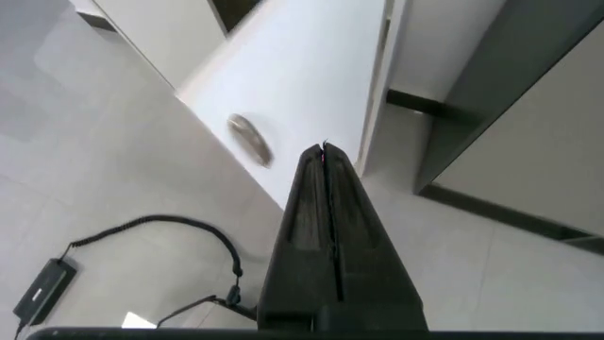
| camera range to the point at (253, 296) | 96.7 centimetres |
